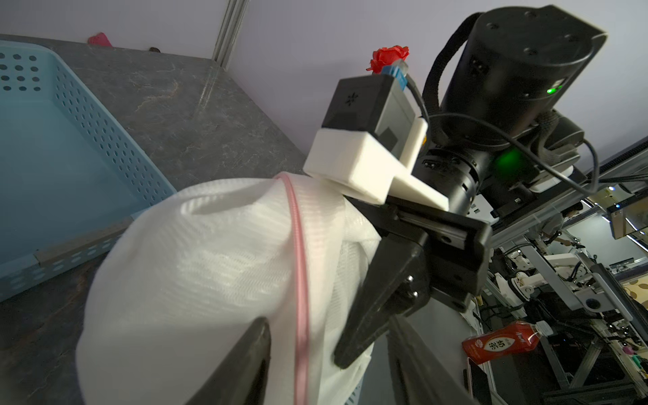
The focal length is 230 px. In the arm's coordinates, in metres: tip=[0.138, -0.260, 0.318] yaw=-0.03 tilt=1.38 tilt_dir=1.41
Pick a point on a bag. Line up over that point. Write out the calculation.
Bag: pixel (196, 270)
Where the gripper would land: (325, 330)
Error right in the image ≈ -0.054 m
Error up in the image ≈ 0.010 m
Image right, in the arm's axes = (cos(yaw), sin(yaw)) = (cos(-0.03), sin(-0.03)) = (1.000, -0.030)
Image up, in the arm's axes = (-sin(yaw), cos(yaw)) = (0.030, 1.000)
Move = error right * image right + error up * image up = -0.054 * (1.000, -0.030) + 0.010 * (0.030, 1.000) = (-0.054, 0.012) m
Target = tip + move = (0.138, -0.260) + (-0.054, 0.012) = (0.084, -0.248) m
Length of the move = sqrt((-0.054)^2 + 0.012^2) = 0.055 m
Lined up already (within 0.02 m)? 0.055 >= 0.02, so no
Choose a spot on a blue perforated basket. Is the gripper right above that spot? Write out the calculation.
Blue perforated basket: pixel (79, 179)
Where the gripper would land: (325, 330)
Error right in the image ≈ -0.241 m
Error up in the image ≈ 0.230 m
Image right, in the arm's axes = (cos(yaw), sin(yaw)) = (cos(-0.03), sin(-0.03)) = (1.000, -0.030)
Image up, in the arm's axes = (-sin(yaw), cos(yaw)) = (0.030, 1.000)
Move = error right * image right + error up * image up = -0.241 * (1.000, -0.030) + 0.230 * (0.030, 1.000) = (-0.234, 0.237) m
Target = tip + move = (0.138, -0.260) + (-0.234, 0.237) = (-0.096, -0.023) m
Length of the move = sqrt((-0.234)^2 + 0.237^2) = 0.333 m
Lined up (within 0.02 m)? 0.333 >= 0.02, so no
